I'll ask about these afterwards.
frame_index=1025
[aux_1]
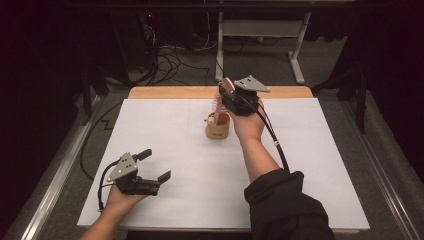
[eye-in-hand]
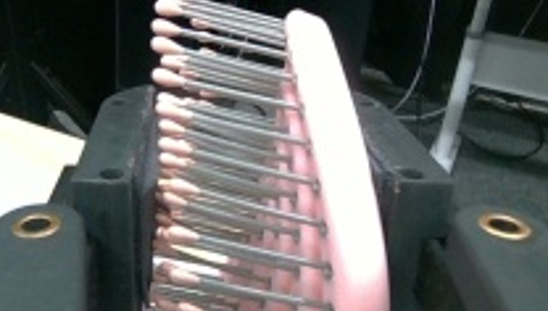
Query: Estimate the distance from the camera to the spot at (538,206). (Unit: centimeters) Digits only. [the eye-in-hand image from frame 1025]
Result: 161.2
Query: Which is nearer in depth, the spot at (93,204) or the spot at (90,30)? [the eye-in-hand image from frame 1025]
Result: spot at (93,204)
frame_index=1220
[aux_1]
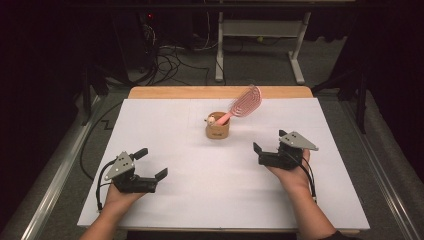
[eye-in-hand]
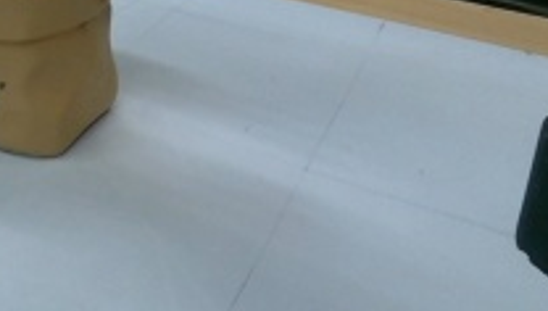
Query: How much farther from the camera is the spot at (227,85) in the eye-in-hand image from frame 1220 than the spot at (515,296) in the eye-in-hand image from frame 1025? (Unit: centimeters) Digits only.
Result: 22.6
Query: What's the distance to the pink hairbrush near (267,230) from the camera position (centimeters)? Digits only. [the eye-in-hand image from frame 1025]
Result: 9.2
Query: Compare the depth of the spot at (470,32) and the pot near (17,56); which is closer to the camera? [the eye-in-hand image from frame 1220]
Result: pot near (17,56)
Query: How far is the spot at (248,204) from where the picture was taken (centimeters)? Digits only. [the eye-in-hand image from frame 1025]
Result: 9.3
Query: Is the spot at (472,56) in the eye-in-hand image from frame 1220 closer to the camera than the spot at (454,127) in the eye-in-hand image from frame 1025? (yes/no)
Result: Yes
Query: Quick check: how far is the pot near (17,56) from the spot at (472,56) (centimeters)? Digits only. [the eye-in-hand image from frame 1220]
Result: 24.3
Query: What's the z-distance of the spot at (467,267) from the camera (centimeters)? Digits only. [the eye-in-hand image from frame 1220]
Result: 21.7
